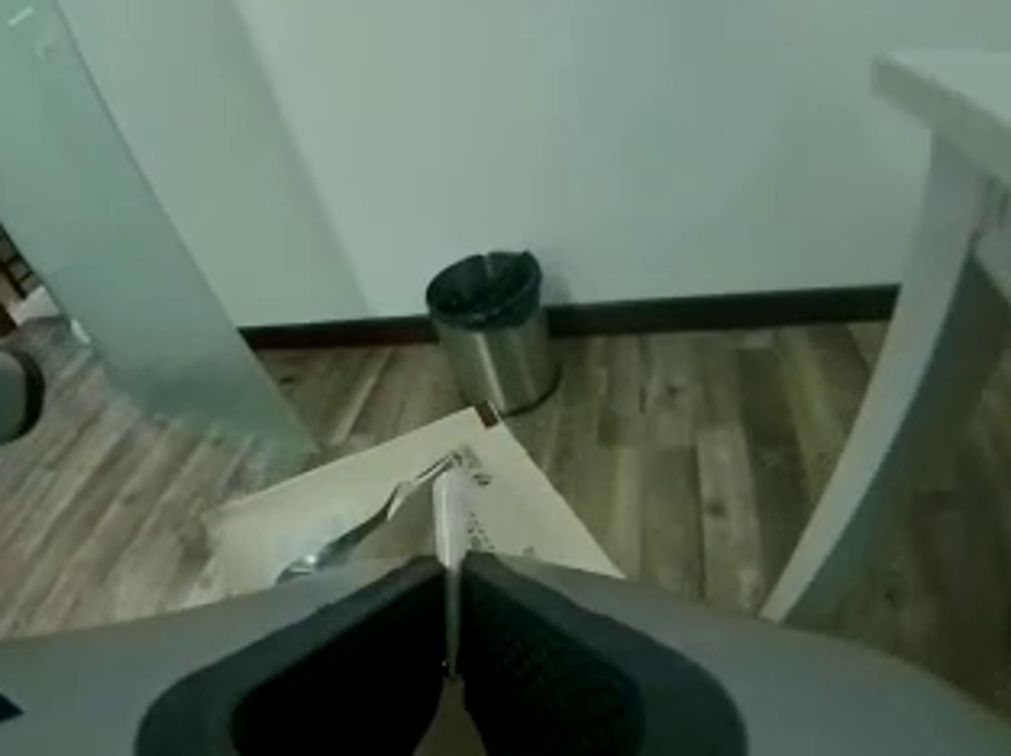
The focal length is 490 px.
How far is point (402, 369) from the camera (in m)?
1.312
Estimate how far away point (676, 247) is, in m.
1.011
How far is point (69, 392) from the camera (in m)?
1.759
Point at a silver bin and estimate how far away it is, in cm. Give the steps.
Location: (492, 327)
Edge pixels: (442, 344), (547, 327)
Size in the image = sqrt((547 - 442)^2 + (344 - 327)^2) = 106 px
True size ≈ 22.0 cm
Depth = focal length * true size / size in the image = 490 * 22.0 / 106 = 101.7 cm
